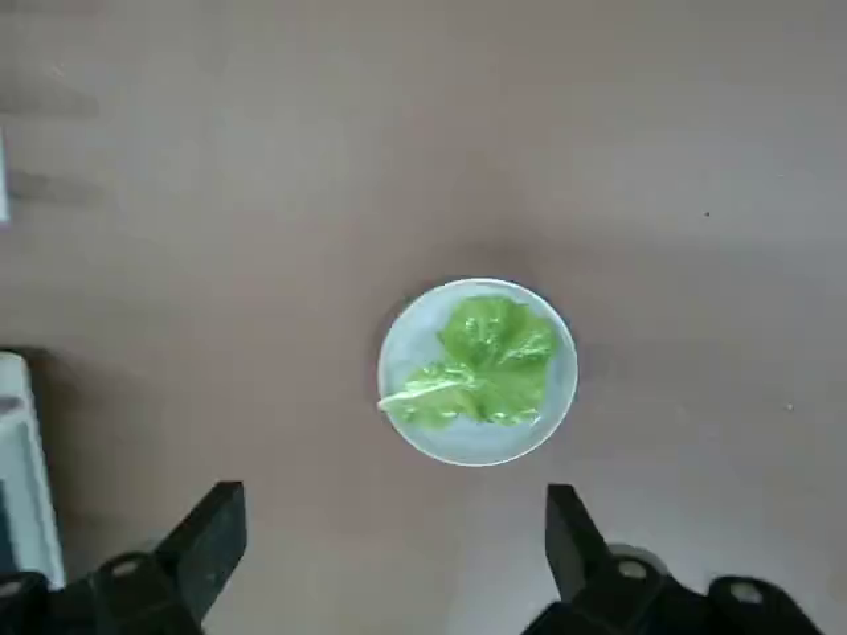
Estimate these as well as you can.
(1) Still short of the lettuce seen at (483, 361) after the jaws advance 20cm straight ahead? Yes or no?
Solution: yes
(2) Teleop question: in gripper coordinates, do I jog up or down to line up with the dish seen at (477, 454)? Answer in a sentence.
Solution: In the gripper's frame, pointing straight at the dish seen at (477, 454) requires the gripper to move down.
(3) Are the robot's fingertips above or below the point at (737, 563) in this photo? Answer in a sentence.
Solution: The robot's fingertips appear above the point at (737, 563) in the photo.
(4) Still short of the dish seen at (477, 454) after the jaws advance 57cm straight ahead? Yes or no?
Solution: no
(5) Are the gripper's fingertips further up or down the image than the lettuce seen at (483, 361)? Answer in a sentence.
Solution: The gripper's fingertips are further down in the image.
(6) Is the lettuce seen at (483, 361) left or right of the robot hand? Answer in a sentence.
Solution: The lettuce seen at (483, 361) is positioned to the gripper's right.
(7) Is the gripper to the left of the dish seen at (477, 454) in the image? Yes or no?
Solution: yes
